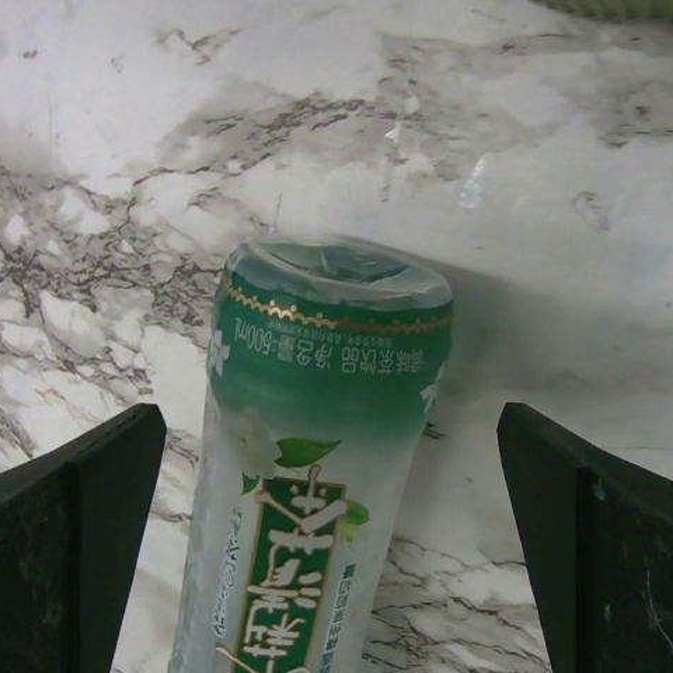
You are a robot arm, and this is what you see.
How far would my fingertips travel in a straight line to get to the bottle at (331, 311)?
27mm, roughly.
